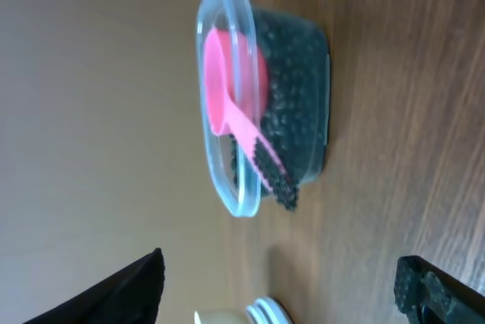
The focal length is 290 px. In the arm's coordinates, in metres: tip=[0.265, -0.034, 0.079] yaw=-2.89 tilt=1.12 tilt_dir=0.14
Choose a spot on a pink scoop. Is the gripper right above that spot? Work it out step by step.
Pink scoop: at (228, 81)
Going straight down, the gripper lands at: (465, 210)
Offset right in the image ~ -0.109 m
Offset up in the image ~ 0.053 m
Image right, in the arm's axes = (cos(yaw), sin(yaw)) = (cos(-2.89), sin(-2.89)) = (-0.969, -0.249)
Image up, in the arm's axes = (-sin(yaw), cos(yaw)) = (0.249, -0.969)
Move = offset right * image right + offset up * image up = -0.109 * (-0.969, -0.249) + 0.053 * (0.249, -0.969) = (0.119, -0.024) m
Target = tip + move = (0.265, -0.034) + (0.119, -0.024) = (0.384, -0.058) m
Length of the move = sqrt(0.119**2 + (-0.024)**2) = 0.121 m
Lined up (within 0.02 m)? 0.121 >= 0.02, so no
